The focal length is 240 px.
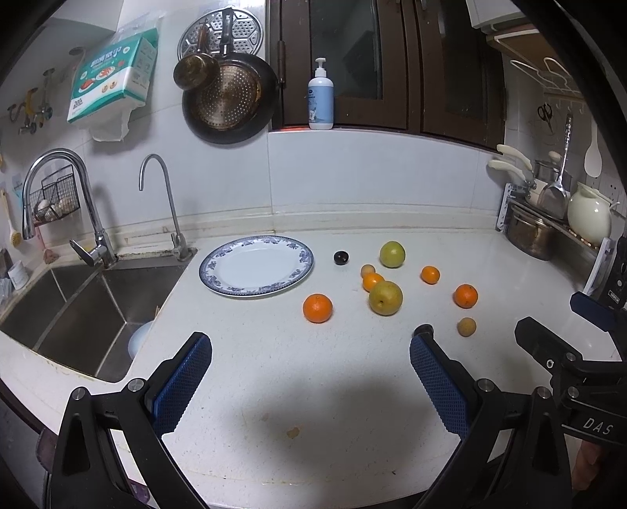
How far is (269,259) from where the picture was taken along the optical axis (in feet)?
1.578

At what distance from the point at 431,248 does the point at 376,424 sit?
435mm

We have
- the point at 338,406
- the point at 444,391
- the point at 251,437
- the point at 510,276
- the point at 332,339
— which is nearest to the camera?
the point at 444,391

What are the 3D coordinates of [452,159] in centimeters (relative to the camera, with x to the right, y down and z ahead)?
(39.2, -29.5, 53.7)

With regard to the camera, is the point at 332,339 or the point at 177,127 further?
the point at 177,127

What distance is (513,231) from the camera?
0.535 metres

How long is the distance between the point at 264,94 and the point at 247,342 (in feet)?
1.570

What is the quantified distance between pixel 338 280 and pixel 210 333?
0.758 feet

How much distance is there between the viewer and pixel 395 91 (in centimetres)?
49.9

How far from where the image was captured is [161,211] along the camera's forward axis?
56.4 cm

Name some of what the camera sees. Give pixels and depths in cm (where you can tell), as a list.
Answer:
- steel sink (74, 309)
- blue-rimmed plate (256, 270): 44.8 cm

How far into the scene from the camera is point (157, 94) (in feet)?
1.302

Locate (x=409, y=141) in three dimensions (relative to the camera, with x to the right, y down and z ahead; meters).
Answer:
(0.247, -0.314, 0.514)

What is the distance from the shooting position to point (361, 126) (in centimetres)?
55.4

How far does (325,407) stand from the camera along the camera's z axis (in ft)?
0.724

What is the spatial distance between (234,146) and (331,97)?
0.257 metres

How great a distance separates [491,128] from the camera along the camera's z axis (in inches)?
21.02

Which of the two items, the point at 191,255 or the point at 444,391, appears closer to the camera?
the point at 444,391
